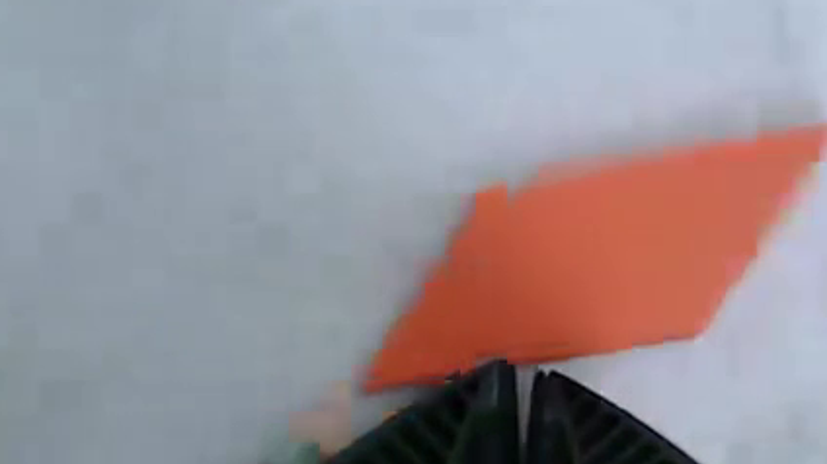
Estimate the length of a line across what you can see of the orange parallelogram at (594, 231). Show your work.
Actual size ≈ 2.8 cm
Opposite edges: (583, 163), (614, 352)
Size in pixels = sqrt((614 - 583)^2 + (352 - 163)^2) = 192 px
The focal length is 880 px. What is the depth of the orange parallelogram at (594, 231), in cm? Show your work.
Distance from the camera = focal length * actual size / size in pixels = 880 * 2.8 / 192 = 12.8 cm
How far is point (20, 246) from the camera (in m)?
0.13
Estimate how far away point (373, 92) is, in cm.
12.6
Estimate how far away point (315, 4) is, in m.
0.12
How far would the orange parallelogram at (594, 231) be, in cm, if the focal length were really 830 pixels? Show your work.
Distance from the camera = focal length * actual size / size in pixels = 830 * 2.8 / 192 = 12.1 cm
